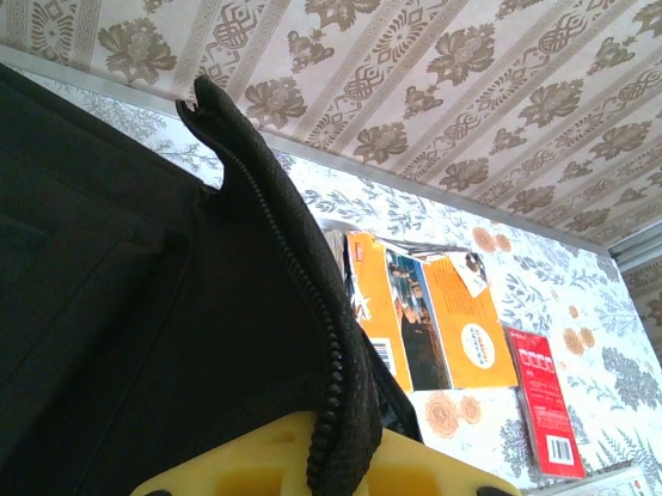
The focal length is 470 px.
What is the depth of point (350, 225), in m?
0.502
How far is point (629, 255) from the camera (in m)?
0.827
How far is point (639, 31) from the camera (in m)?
0.452
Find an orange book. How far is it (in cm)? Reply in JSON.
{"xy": [436, 332], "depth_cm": 47.9}
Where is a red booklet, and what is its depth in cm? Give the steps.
Location: (545, 410)
Edge pixels: (522, 331), (563, 475)
Apparent size = sqrt((563 - 522)^2 + (475 - 331)^2) = 150 px
Actual size: about 16.1 cm
Distance from the camera = focal length * actual size / apparent size = 470 * 16.1 / 150 = 50.4 cm
